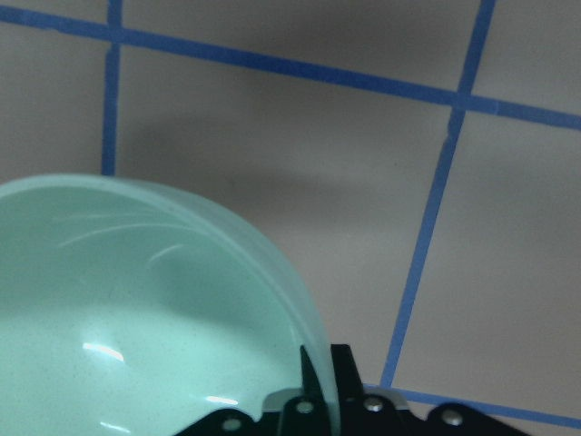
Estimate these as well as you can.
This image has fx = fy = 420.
Looking at this photo, what's the depth of the surface at (37,279) in centimeters? Leave out the unit.
=> 15.7
Looking at this photo, what's the depth of the green bowl seen at (137,309) in centimeters? Leave out the unit.
=> 17.1
Looking at this photo, what's the depth of the surface at (498,104) in centimeters? Leave out the unit.
=> 28.2
